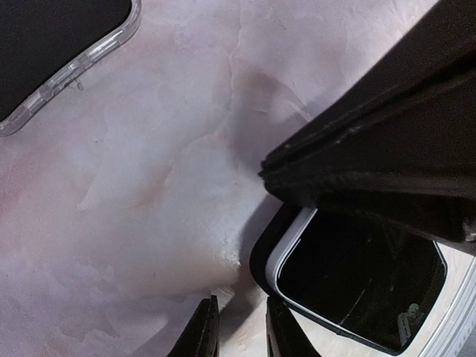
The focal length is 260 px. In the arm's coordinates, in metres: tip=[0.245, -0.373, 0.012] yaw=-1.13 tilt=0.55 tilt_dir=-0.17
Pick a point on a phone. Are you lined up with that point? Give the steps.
Phone: at (53, 39)
Spot straight below the gripper: (237, 303)
Offset right in the image ≈ -0.068 m
Offset up in the image ≈ 0.100 m
Image right, in the arm's axes = (cos(yaw), sin(yaw)) = (cos(-1.13), sin(-1.13)) = (0.427, -0.904)
Image up, in the arm's axes = (-sin(yaw), cos(yaw)) = (0.904, 0.427)
Move = offset right × image right + offset up × image up = -0.068 × (0.427, -0.904) + 0.100 × (0.904, 0.427) = (0.061, 0.104) m
Goal = tip + move = (0.245, -0.373) + (0.061, 0.104) = (0.306, -0.269) m
Distance to move = √(0.061² + 0.104²) = 0.121 m
Lined up (within 0.02 m)? 0.121 ≥ 0.02, so no
